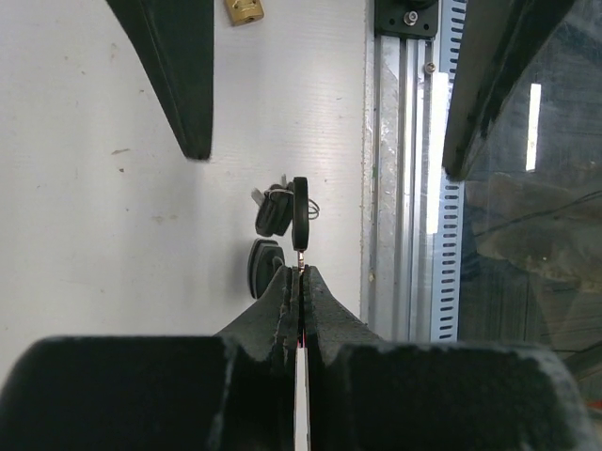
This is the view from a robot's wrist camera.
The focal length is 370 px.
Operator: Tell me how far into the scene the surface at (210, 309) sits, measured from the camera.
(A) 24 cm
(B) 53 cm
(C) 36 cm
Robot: (C)
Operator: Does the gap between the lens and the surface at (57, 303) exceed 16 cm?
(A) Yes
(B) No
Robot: (A)
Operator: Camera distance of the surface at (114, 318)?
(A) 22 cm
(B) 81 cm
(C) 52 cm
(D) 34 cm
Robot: (D)
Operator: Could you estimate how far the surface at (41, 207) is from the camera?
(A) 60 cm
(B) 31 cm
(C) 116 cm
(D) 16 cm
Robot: (B)
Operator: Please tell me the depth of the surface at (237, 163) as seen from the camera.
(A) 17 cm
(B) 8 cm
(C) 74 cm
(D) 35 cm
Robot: (D)
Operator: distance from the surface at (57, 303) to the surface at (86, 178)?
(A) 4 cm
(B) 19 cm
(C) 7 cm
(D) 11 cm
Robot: (D)
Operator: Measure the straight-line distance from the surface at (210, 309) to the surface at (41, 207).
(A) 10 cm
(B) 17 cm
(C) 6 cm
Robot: (B)
